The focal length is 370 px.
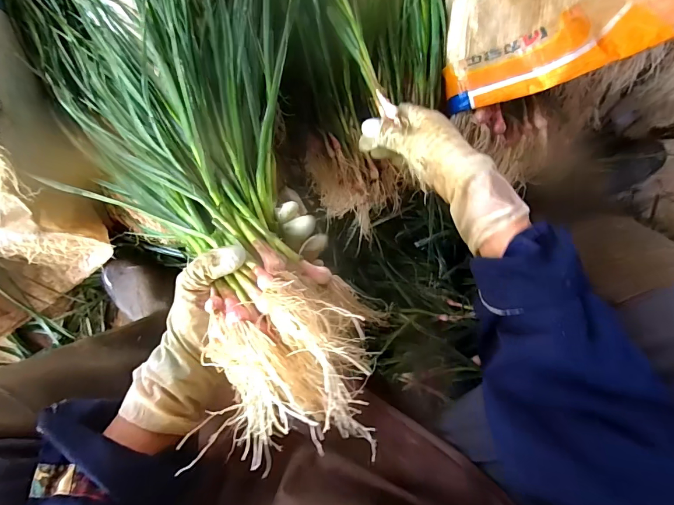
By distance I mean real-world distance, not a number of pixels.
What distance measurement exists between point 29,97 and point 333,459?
57.9 cm

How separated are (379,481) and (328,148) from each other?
35.9cm

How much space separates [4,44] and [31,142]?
0.428ft

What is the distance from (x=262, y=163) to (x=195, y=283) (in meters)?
0.12

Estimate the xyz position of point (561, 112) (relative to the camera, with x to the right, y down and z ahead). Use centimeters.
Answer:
(32.0, -20.2, 52.8)

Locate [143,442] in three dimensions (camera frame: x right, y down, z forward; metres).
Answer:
(-0.144, 0.140, 0.284)

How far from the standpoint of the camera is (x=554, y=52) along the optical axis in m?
0.39

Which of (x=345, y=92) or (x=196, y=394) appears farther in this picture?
(x=345, y=92)

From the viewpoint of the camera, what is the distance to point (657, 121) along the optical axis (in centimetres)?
61.4

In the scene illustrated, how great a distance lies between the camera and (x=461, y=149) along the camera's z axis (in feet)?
1.11

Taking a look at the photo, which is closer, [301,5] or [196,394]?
[196,394]

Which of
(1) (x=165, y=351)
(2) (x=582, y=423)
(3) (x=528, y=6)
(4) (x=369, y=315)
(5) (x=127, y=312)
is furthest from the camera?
(5) (x=127, y=312)

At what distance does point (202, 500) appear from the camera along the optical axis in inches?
12.16

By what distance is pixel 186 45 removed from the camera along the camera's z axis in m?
0.35

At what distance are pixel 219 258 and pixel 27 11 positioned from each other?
19.24 inches

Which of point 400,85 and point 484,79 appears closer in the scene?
point 484,79

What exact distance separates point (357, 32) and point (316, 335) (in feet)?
1.10

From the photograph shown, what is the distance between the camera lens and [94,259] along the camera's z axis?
591mm

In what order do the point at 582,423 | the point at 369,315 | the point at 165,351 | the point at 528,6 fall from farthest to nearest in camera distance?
the point at 528,6 → the point at 369,315 → the point at 165,351 → the point at 582,423

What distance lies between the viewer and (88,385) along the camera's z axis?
0.37 metres

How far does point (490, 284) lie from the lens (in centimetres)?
32.3

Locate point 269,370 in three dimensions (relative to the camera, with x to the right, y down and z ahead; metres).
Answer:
(-0.046, 0.077, 0.253)

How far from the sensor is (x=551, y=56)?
391 millimetres
